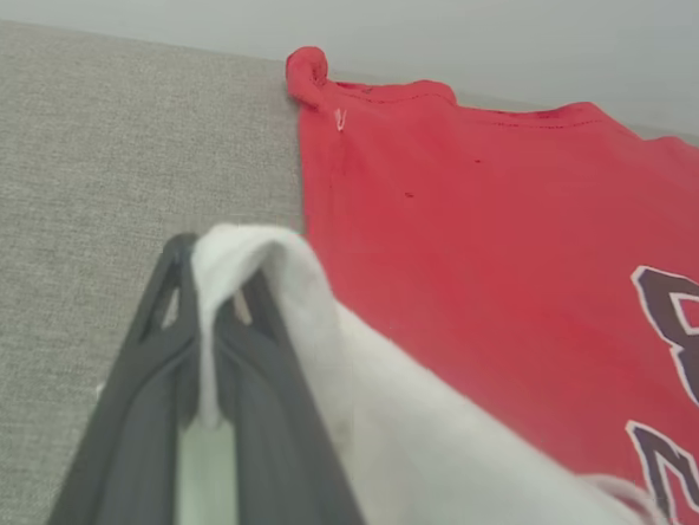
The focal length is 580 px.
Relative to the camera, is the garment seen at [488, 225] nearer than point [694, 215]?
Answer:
Yep.
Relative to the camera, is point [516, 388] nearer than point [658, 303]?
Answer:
Yep.
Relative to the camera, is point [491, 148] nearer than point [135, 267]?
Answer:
Nope.
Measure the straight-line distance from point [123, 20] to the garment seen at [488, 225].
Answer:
Approx. 0.416 m.
